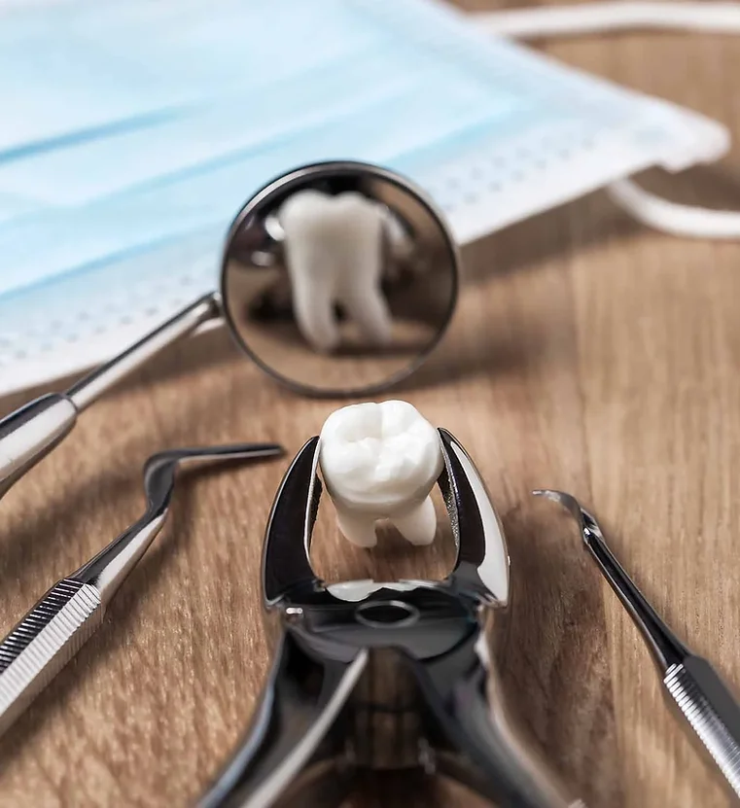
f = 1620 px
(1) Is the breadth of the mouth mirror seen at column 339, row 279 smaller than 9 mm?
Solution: No
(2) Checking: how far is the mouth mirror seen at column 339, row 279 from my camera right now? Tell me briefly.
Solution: Roughly 149 mm from the viewpoint.
